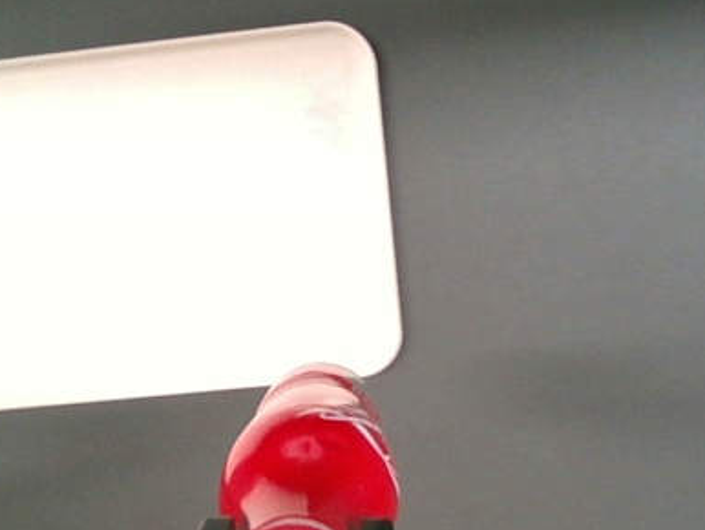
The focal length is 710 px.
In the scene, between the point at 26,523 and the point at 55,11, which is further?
the point at 26,523

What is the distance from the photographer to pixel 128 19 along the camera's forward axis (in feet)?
1.735

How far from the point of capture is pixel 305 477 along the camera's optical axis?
0.554 feet

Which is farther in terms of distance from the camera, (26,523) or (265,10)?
(26,523)

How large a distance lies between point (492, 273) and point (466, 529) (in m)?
0.212

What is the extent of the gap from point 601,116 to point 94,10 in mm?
385

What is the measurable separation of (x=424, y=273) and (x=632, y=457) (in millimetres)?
227

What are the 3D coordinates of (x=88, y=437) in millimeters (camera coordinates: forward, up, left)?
(558, -141, 215)

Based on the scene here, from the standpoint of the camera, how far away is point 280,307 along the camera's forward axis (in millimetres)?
547

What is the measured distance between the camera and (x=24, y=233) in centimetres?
54.3

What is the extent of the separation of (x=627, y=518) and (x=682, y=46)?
369 mm

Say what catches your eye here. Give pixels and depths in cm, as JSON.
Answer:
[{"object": "bottle", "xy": [296, 527], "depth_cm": 13.2}, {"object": "tray", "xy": [143, 214], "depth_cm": 54.2}]

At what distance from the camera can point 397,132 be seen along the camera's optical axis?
0.538 metres

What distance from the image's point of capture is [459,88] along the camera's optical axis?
21.06 inches

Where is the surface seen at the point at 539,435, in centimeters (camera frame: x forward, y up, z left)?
(56.0, -13.7, -15.0)

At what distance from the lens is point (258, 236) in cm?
54.3

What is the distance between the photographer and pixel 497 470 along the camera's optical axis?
0.563 meters
